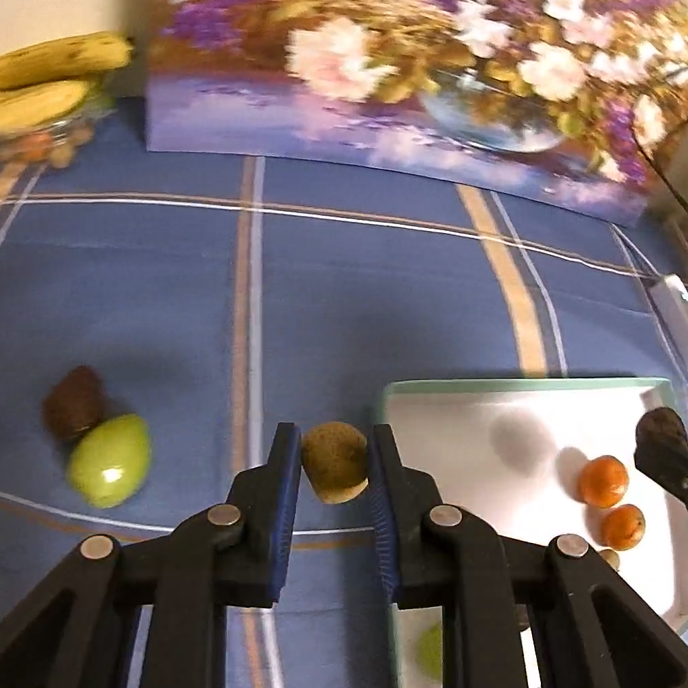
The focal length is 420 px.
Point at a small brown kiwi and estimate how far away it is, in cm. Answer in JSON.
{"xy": [334, 471], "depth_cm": 12.2}
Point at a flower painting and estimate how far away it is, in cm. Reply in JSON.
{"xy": [424, 35], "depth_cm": 26.8}
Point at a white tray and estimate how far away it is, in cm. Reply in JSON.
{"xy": [457, 391], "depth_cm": 24.2}
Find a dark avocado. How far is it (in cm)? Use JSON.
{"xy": [73, 402], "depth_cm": 18.1}
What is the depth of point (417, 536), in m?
0.077
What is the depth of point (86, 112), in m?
0.270
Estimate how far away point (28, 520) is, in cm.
16.3
